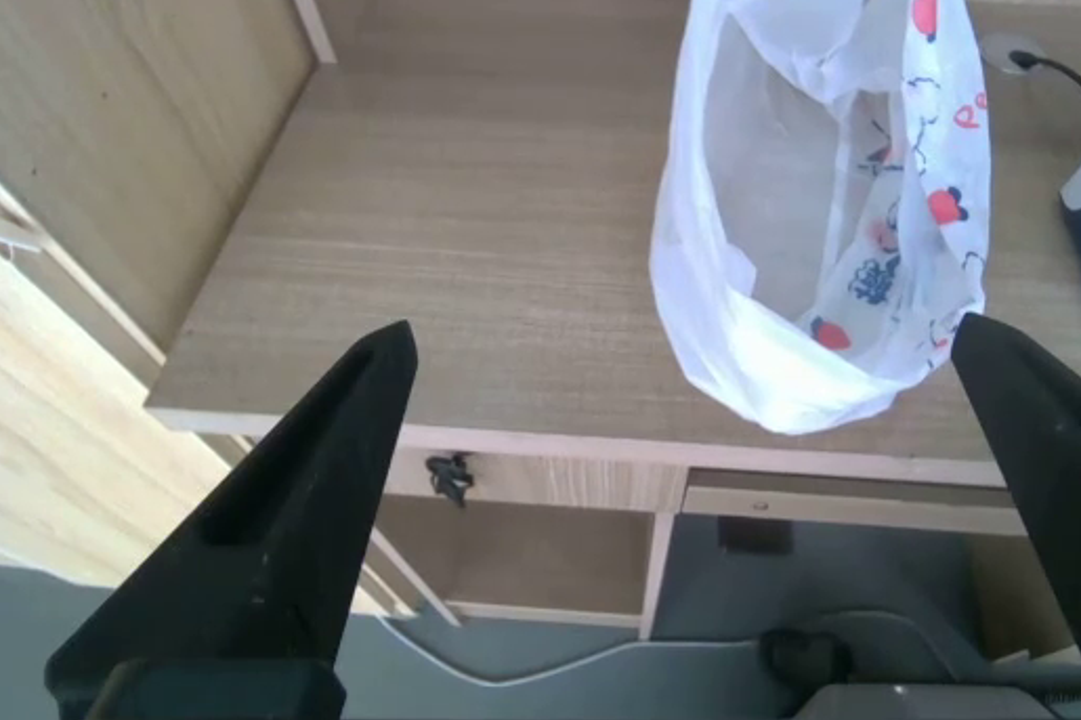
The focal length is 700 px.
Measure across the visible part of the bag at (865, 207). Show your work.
Actual size ~ 20.5 cm
Opposite edges: (655, 207), (989, 207)
Apparent size = 989 - 655 = 334 px
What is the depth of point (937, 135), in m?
0.437
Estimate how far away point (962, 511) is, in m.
0.486
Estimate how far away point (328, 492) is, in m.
0.091
